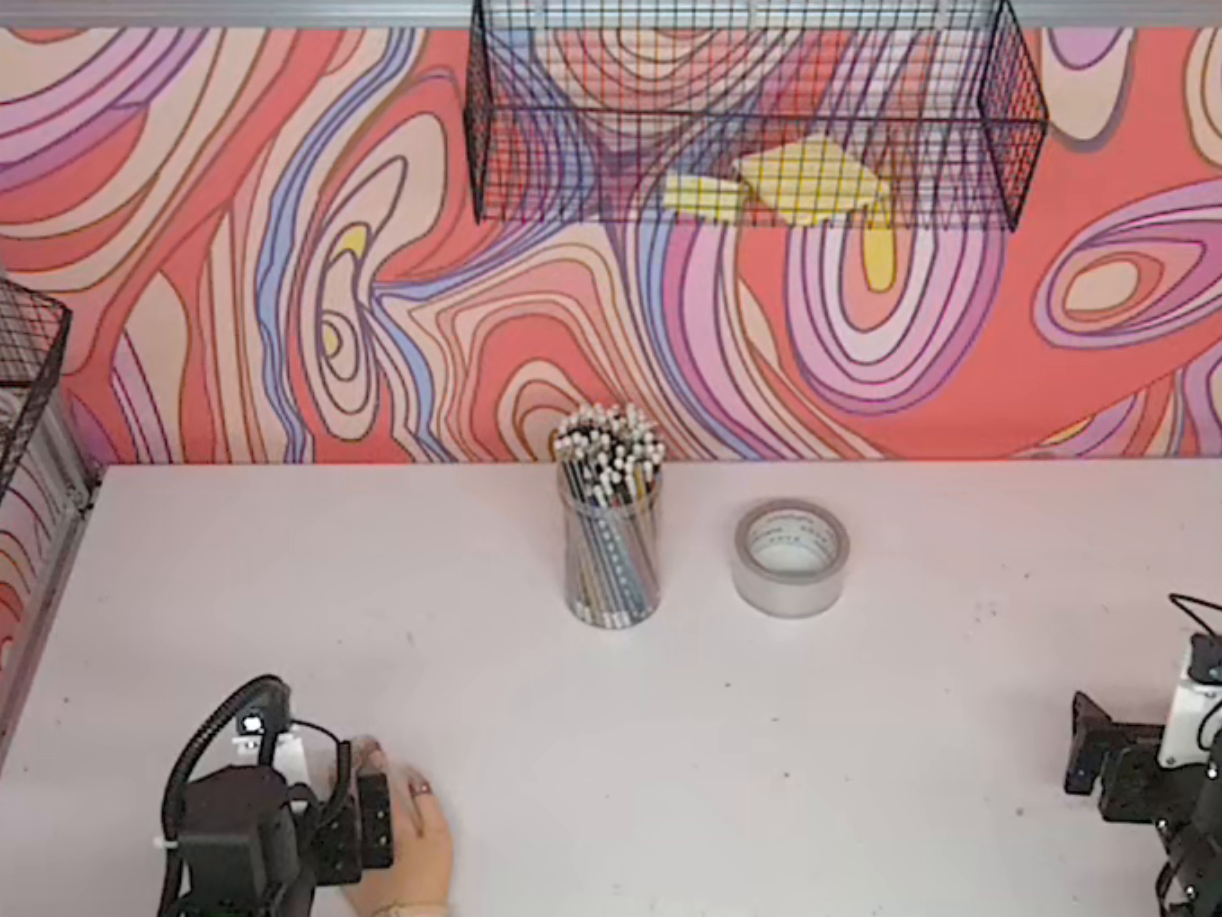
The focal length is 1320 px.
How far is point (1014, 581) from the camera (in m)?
1.151
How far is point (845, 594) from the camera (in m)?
1.139
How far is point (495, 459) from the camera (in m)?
1.263
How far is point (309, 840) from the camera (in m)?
0.847
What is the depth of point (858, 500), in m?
1.230
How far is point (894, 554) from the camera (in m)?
1.152
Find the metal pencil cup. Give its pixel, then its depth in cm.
(611, 466), 98.5 cm
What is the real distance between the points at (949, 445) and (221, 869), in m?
0.801
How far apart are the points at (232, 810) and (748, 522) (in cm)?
54.3
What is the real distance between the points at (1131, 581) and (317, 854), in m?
0.727
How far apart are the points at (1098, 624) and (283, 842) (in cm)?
70.7
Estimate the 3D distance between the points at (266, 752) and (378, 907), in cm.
15.7
